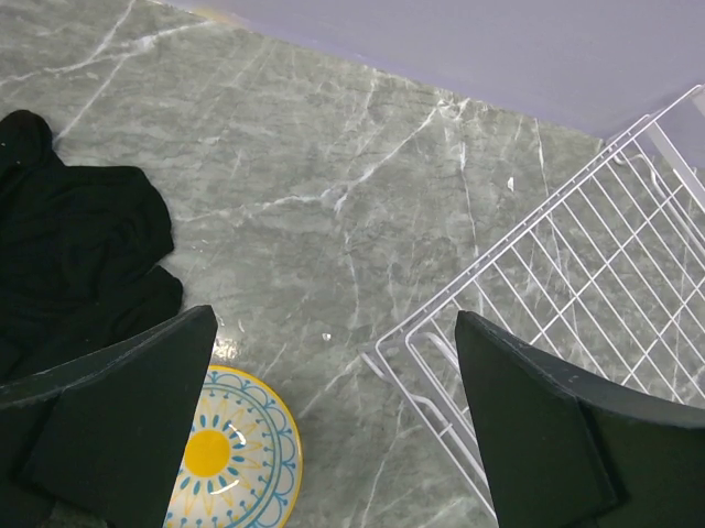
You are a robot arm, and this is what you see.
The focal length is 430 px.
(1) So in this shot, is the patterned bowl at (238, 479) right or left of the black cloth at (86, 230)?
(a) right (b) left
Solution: (a)
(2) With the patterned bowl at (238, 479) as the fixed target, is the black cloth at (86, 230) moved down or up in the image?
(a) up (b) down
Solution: (b)
